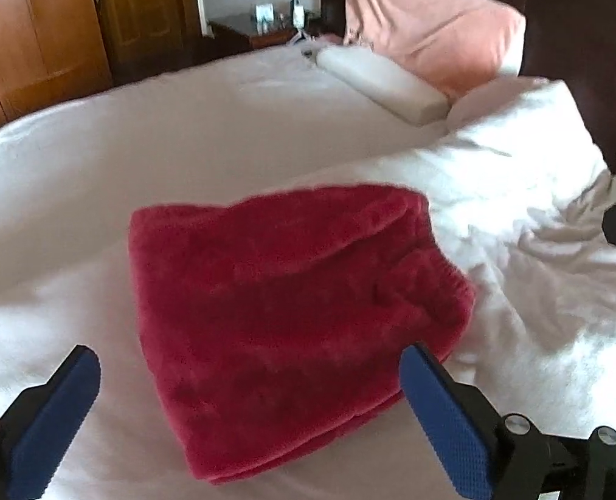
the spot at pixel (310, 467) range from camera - 289 mm
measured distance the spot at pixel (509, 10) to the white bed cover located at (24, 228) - 1279 mm
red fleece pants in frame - yep
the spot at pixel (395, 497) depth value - 276 mm
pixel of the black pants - no black pants in this image
